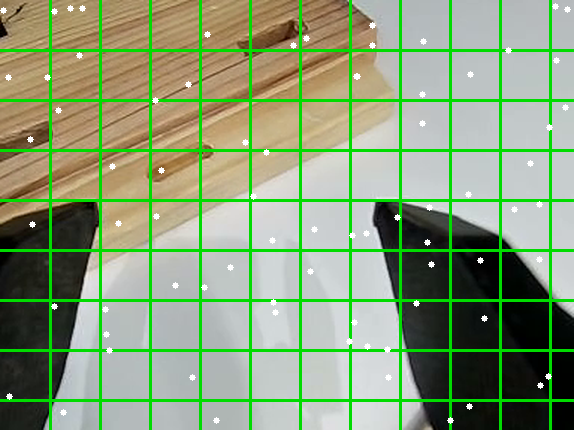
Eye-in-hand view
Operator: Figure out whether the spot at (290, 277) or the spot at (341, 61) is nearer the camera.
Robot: spot at (290, 277)
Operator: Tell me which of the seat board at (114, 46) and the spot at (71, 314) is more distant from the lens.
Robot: seat board at (114, 46)
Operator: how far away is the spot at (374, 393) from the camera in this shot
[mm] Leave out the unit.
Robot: 164
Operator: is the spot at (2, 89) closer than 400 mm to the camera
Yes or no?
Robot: Yes.
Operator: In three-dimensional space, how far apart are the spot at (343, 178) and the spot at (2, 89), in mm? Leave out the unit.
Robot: 161
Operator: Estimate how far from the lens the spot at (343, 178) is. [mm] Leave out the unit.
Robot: 209
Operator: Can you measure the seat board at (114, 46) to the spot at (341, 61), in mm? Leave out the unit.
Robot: 111
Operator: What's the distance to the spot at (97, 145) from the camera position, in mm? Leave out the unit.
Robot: 183
